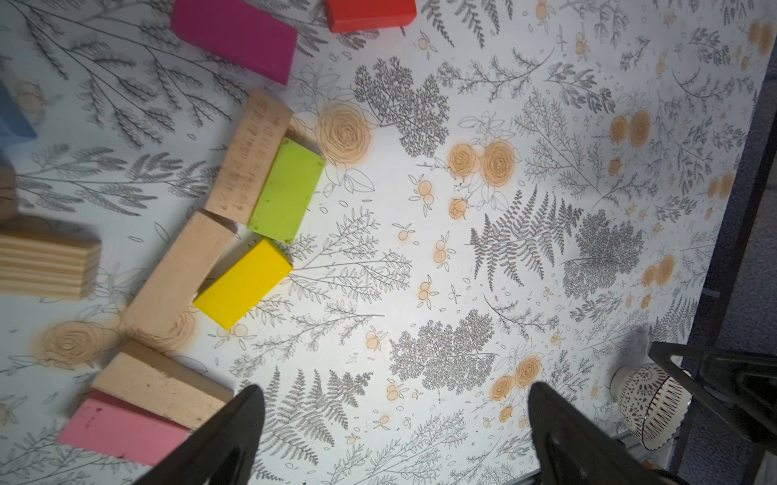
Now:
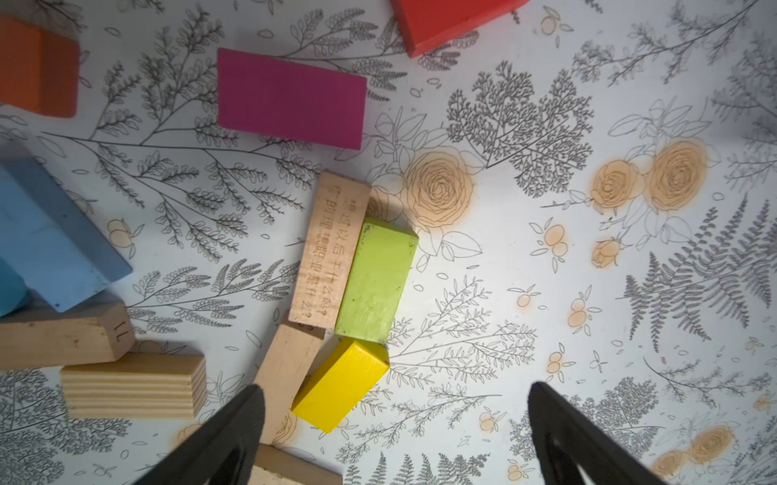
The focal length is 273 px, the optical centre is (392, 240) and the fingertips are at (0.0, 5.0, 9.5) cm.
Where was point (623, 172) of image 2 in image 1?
[467, 153]
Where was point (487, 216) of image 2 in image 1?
[380, 163]
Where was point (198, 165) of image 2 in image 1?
[137, 58]
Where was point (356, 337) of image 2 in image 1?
[266, 235]
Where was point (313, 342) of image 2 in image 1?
[225, 233]
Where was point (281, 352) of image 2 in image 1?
[192, 237]
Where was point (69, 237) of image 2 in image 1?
out of view
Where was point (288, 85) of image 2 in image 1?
[235, 16]
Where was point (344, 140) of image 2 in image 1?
[275, 69]
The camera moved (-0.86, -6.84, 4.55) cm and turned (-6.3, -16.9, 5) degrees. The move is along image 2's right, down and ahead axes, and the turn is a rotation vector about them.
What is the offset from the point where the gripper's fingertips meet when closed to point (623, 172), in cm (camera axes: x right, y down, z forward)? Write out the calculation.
Match in image 1: (467, 153)
Lens distortion: small
With the camera's turn undone = (467, 153) rotated by (6.3, 16.9, -5) degrees = (559, 92)
Parallax in y = 92 - 172 = -80 px
Pixels from centre = 92 - 240 = -148 px
Depth = (focal length × move down - pixels from centre × move ahead) / parallax = (273 × (-6.84) - (-148) × 4.55) / (-80) = (-1867.32 - (-673.4)) / (-80) = -1193.92 / (-80) = 14.9 cm
Right of the camera ≈ 12.6 cm
Down from the camera ≈ -3.5 cm
From the fingertips = (right, down, depth) - fingertips = (12.6, -3.5, 14.9) - (0.0, 5.0, 9.5) = (12.6, -8.5, 5.4) cm
Between the fingers? no
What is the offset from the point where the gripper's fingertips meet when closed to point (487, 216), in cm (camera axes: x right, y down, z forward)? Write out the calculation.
Match in image 1: (380, 163)
Lens distortion: small
With the camera's turn undone = (380, 163) rotated by (6.3, 16.9, -5) degrees = (454, 124)
Parallax in y = 124 - 216 = -92 px
Pixels from centre = 124 - 240 = -116 px
Depth = (focal length × move down - pixels from centre × move ahead) / parallax = (273 × (-6.84) - (-116) × 4.55) / (-92) = (-1867.32 - (-527.8)) / (-92) = -1339.52 / (-92) = 14.6 cm
Right of the camera = (x - centre x) × depth / focal length = (487 - 392) × 14.6 / 273 = 5.1 cm
Down from the camera = (y - centre y) × depth / focal length = (216 - 240) × 14.6 / 273 = -1.3 cm
From the fingertips = (right, down, depth) - fingertips = (5.1, -1.3, 14.6) - (0.0, 5.0, 9.5) = (5.1, -6.3, 5.1) cm
Between the fingers? no
